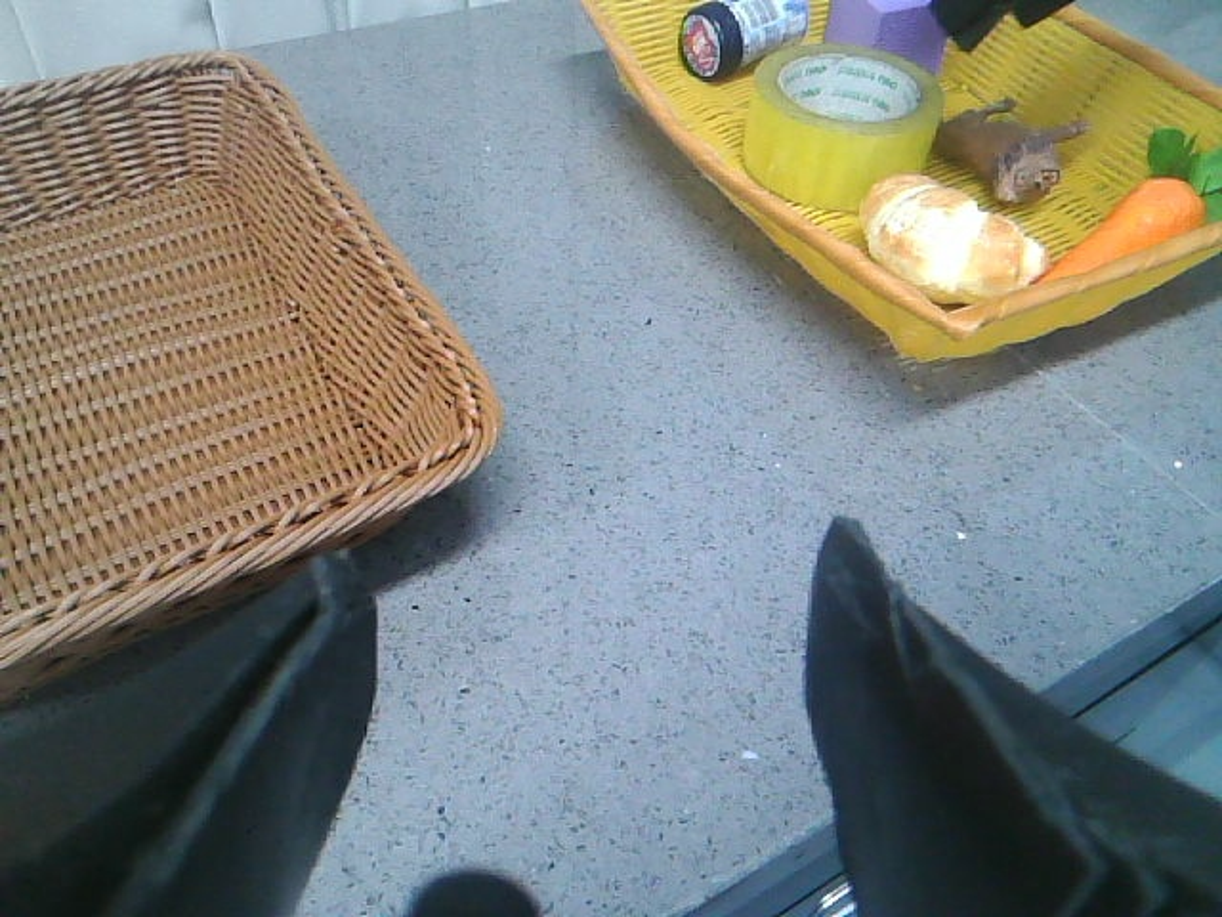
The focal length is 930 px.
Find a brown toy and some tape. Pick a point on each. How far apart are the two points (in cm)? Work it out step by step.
Brown toy: at (1012, 153), depth ≈ 53.6 cm
Tape: at (799, 153), depth ≈ 52.9 cm
Offset in the image plane ≈ 12.3 cm
Depth offset = 53.6 - 52.9 = 0.7 cm
Straight-line distance = √(offset in the image plane² + depth offset²) = √(12.3² + 0.7²) = 12.3 cm
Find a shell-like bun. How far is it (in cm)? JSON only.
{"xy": [961, 253], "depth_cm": 44.8}
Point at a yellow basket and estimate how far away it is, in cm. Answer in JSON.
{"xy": [1072, 67], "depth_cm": 59.2}
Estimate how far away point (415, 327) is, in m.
0.369
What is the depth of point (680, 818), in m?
0.307
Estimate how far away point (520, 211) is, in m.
0.544
